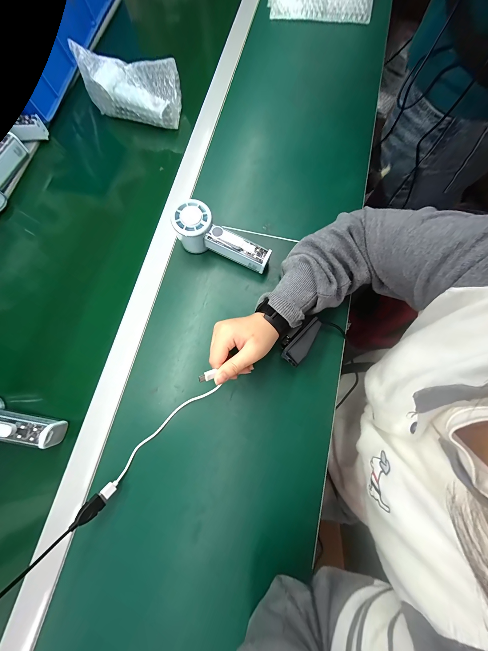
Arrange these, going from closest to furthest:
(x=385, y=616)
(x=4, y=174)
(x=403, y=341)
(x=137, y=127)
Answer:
(x=385, y=616), (x=403, y=341), (x=4, y=174), (x=137, y=127)

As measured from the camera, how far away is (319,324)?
0.320 meters

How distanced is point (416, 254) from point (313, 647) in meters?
0.370

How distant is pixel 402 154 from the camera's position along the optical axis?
0.422 meters

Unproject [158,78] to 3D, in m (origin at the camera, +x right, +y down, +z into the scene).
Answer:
(-0.149, -0.428, 0.398)

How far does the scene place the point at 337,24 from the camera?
1.647 feet

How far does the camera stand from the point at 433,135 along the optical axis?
37.6 cm

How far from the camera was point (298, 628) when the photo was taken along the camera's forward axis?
204mm

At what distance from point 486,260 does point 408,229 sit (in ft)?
0.300

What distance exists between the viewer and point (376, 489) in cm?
23.3

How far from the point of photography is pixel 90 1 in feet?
1.760

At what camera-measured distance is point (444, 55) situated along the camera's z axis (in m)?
0.315

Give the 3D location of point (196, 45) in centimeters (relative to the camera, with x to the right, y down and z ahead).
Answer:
(-21.4, -126.2, 103.4)

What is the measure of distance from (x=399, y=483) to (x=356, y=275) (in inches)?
9.09

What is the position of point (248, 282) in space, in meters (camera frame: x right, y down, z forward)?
(0.007, -0.068, 0.364)

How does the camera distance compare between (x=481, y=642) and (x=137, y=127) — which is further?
(x=137, y=127)

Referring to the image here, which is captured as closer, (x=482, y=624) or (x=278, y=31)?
(x=482, y=624)

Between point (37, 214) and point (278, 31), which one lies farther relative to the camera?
point (278, 31)

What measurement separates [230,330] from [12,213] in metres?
0.513

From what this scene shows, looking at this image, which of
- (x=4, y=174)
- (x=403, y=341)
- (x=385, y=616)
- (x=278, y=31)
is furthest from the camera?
(x=278, y=31)

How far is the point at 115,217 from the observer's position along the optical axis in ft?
2.302

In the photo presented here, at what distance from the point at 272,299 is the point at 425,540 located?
0.254 m

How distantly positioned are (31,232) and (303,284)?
0.564 m
